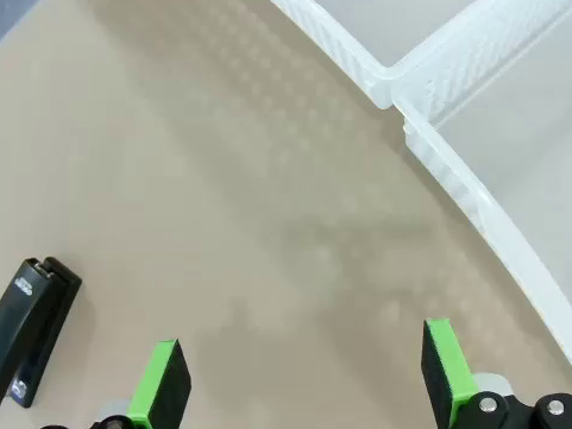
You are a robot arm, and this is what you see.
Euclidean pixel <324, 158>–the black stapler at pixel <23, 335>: 22 centimeters.
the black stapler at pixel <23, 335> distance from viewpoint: 23 centimeters.
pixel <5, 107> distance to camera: 31 centimeters.
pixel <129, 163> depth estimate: 28 centimeters.
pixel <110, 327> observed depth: 26 centimeters.
